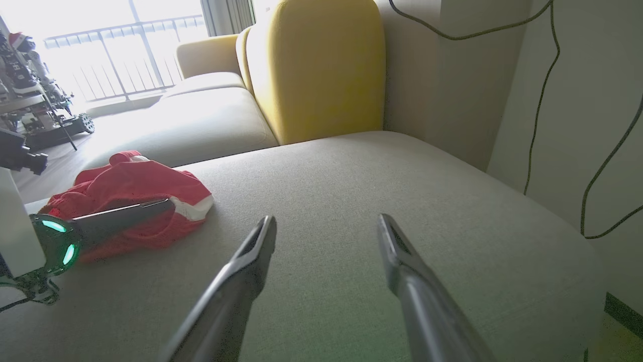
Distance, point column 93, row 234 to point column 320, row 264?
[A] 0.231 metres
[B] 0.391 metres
[A] 0.231 metres
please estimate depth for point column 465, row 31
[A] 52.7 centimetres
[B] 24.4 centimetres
[A] 52.7 centimetres
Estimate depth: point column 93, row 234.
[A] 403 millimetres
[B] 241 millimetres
[B] 241 millimetres
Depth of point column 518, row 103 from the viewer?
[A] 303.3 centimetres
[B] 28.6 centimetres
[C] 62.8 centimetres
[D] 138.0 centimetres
[C] 62.8 centimetres
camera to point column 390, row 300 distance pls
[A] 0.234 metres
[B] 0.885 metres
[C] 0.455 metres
[A] 0.234 metres
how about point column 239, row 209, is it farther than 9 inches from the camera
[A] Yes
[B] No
[A] Yes
